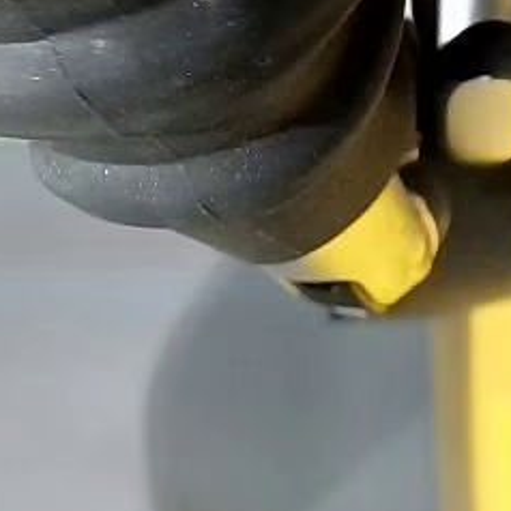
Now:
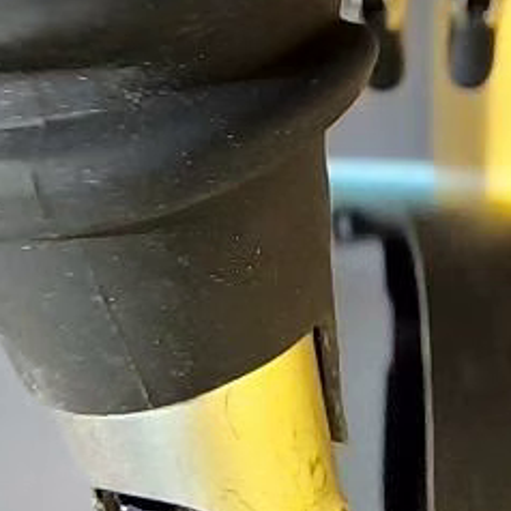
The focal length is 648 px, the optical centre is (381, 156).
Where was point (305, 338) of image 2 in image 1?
on the gripper
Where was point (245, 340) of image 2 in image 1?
on the gripper
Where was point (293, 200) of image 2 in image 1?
on the gripper
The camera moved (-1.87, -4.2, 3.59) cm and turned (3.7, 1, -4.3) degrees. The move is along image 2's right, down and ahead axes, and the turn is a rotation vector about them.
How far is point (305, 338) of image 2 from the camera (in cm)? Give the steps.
In image 1: it moves with the camera, so can't triangulate
Depth by eye ≈ 8.6 cm
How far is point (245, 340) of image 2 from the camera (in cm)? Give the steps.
In image 1: it moves with the camera, so can't triangulate
Depth by eye ≈ 7.9 cm
